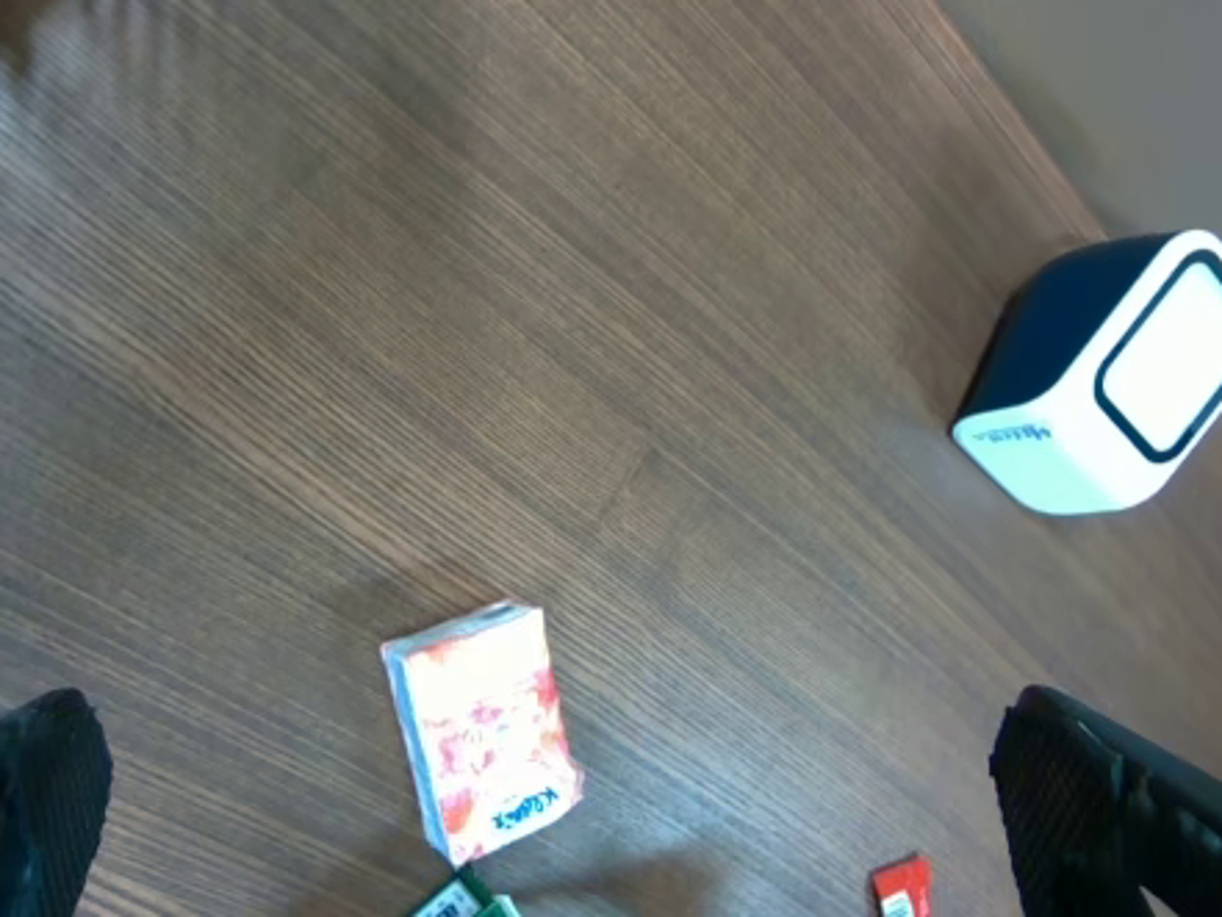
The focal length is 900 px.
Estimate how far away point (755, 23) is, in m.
0.397
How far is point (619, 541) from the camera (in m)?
0.354
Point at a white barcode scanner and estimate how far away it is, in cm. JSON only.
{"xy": [1137, 333], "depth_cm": 39.2}
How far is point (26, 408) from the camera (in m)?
0.264
